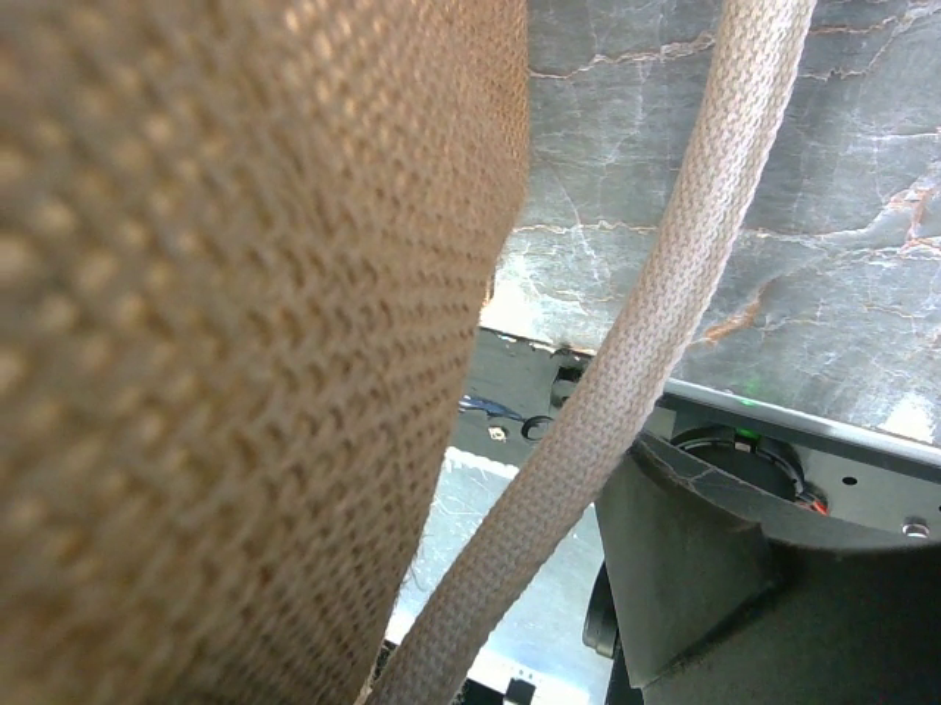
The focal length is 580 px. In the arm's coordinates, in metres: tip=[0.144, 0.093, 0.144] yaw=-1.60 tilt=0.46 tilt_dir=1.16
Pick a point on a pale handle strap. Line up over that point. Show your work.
Pale handle strap: at (759, 43)
Where the gripper would land: (599, 198)
Offset right in the picture ≈ 0.042 m
Offset up in the picture ≈ 0.088 m
Picture right, in the arm's axes = (cos(yaw), sin(yaw)) = (cos(-1.60), sin(-1.60)) = (-0.029, -1.000)
Picture up, in the arm's axes = (-sin(yaw), cos(yaw)) = (1.000, -0.029)
Move = offset right × picture right + offset up × picture up = 0.042 × (-0.029, -1.000) + 0.088 × (1.000, -0.029) = (0.087, -0.045) m
Goal = tip + move = (0.144, 0.093) + (0.087, -0.045) = (0.231, 0.048) m
Distance to move = √(0.087² + (-0.045)²) = 0.098 m
Lined up already (within 0.02 m)? 0.098 ≥ 0.02, so no
